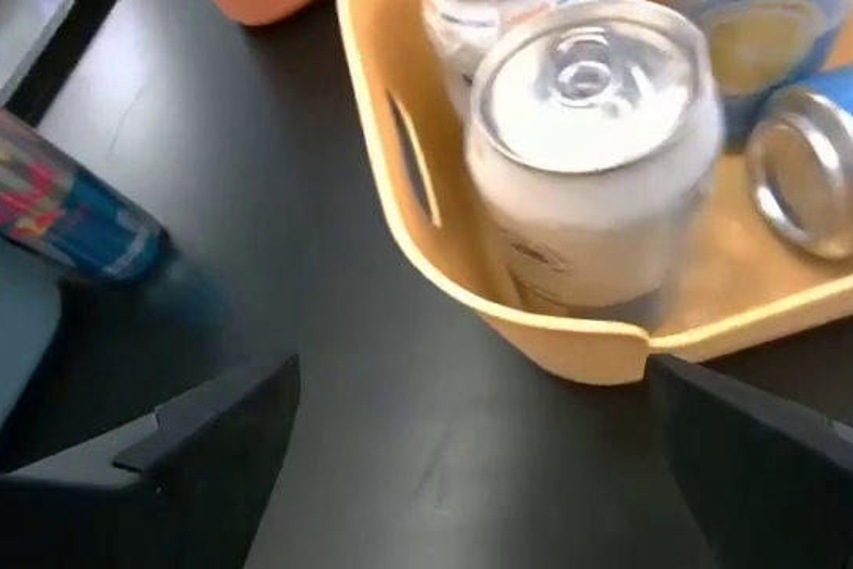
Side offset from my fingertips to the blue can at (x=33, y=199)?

Left by 8.3 inches.

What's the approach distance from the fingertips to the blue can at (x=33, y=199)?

About 6.3 inches.

